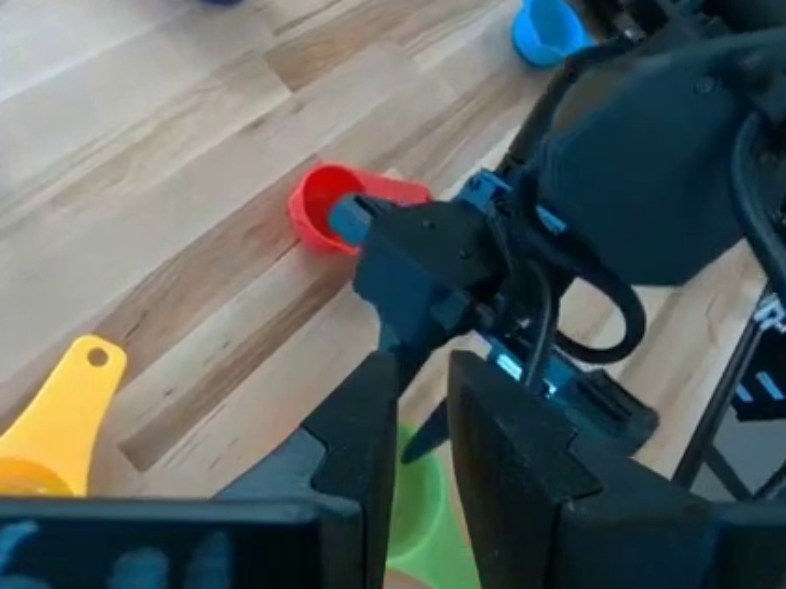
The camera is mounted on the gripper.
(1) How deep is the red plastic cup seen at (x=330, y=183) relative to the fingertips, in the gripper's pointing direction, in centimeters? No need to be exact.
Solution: 32
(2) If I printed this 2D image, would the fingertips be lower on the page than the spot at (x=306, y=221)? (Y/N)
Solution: Y.
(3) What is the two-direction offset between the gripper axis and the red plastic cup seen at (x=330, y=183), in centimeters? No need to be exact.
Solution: left: 4 / down: 3
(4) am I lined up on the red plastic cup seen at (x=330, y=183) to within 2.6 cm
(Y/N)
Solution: N.
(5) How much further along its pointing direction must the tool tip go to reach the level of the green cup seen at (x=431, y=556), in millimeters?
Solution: 174
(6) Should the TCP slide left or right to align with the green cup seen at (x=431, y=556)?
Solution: right
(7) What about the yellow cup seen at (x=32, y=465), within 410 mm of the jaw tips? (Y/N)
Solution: Y.
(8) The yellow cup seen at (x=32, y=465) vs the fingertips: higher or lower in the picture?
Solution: Lower.
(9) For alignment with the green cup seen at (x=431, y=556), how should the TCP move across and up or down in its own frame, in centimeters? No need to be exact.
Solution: right: 2 / down: 22
